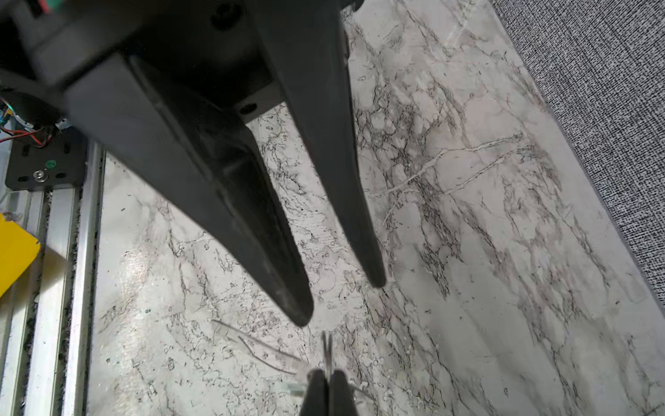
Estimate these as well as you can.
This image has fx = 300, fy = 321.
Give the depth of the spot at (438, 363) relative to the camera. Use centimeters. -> 33.9 cm, roughly.
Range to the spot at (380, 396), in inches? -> 12.4 in, roughly.
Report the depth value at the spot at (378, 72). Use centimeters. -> The depth is 51.1 cm.
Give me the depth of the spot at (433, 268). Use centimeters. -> Its depth is about 38.5 cm.
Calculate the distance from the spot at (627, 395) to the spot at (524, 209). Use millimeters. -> Best guess: 240 mm.
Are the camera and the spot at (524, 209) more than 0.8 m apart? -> nope
